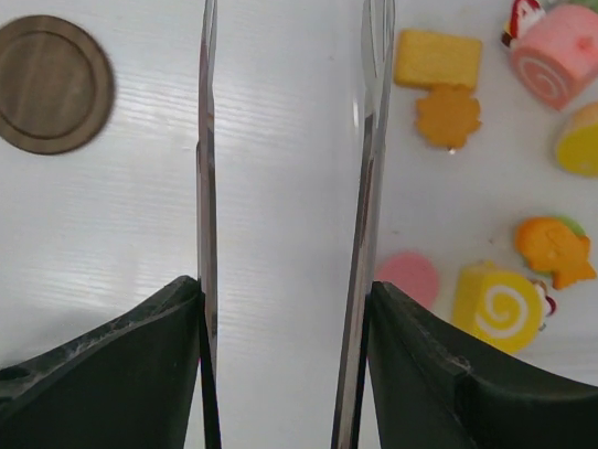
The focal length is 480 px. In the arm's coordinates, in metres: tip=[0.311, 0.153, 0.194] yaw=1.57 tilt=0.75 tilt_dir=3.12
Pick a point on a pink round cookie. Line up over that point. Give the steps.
Pink round cookie: at (409, 270)
Where the gripper would land: (282, 216)
Error right in the picture ≈ 0.089 m
Error up in the picture ≈ -0.037 m
Picture right, in the arm's axes = (cos(yaw), sin(yaw)) = (cos(1.57), sin(1.57)) = (0.001, 1.000)
Picture up, in the arm's axes = (-sin(yaw), cos(yaw)) = (-1.000, 0.001)
Move = error right × picture right + error up × picture up = 0.089 × (0.001, 1.000) + (-0.037) × (-1.000, 0.001) = (0.037, 0.089) m
Goal = tip + move = (0.311, 0.153) + (0.037, 0.089) = (0.348, 0.242) m
Distance to move = √(0.037² + 0.089²) = 0.096 m
Lined up before moving (within 0.02 m)? 0.096 ≥ 0.02, so no
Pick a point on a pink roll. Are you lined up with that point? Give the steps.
Pink roll: at (562, 54)
Where the gripper would land: (282, 216)
Error right in the picture ≈ 0.159 m
Error up in the picture ≈ 0.100 m
Picture right, in the arm's axes = (cos(yaw), sin(yaw)) = (cos(1.57), sin(1.57)) = (0.001, 1.000)
Picture up, in the arm's axes = (-sin(yaw), cos(yaw)) = (-1.000, 0.001)
Move = error right × picture right + error up × picture up = 0.159 × (0.001, 1.000) + 0.100 × (-1.000, 0.001) = (-0.100, 0.159) m
Goal = tip + move = (0.311, 0.153) + (-0.100, 0.159) = (0.211, 0.312) m
Distance to move = √((-0.100)² + 0.159²) = 0.188 m
Lined up (within 0.02 m)? 0.188 ≥ 0.02, so no
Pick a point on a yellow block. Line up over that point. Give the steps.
Yellow block: at (436, 55)
Where the gripper would land: (282, 216)
Error right in the picture ≈ 0.100 m
Error up in the picture ≈ 0.108 m
Picture right, in the arm's axes = (cos(yaw), sin(yaw)) = (cos(1.57), sin(1.57)) = (0.001, 1.000)
Picture up, in the arm's axes = (-sin(yaw), cos(yaw)) = (-1.000, 0.001)
Move = error right × picture right + error up × picture up = 0.100 × (0.001, 1.000) + 0.108 × (-1.000, 0.001) = (-0.108, 0.100) m
Goal = tip + move = (0.311, 0.153) + (-0.108, 0.100) = (0.203, 0.253) m
Distance to move = √((-0.108)² + 0.100²) = 0.147 m
Lined up before moving (within 0.02 m)? 0.147 ≥ 0.02, so no
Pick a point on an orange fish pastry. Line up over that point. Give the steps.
Orange fish pastry: at (553, 248)
Where the gripper would land: (282, 216)
Error right in the picture ≈ 0.180 m
Error up in the picture ≈ -0.018 m
Picture right, in the arm's axes = (cos(yaw), sin(yaw)) = (cos(1.57), sin(1.57)) = (0.001, 1.000)
Picture up, in the arm's axes = (-sin(yaw), cos(yaw)) = (-1.000, 0.001)
Move = error right × picture right + error up × picture up = 0.180 × (0.001, 1.000) + (-0.018) × (-1.000, 0.001) = (0.018, 0.180) m
Goal = tip + move = (0.311, 0.153) + (0.018, 0.180) = (0.329, 0.333) m
Distance to move = √(0.018² + 0.180²) = 0.181 m
Lined up before moving (within 0.02 m)? 0.181 ≥ 0.02, so no
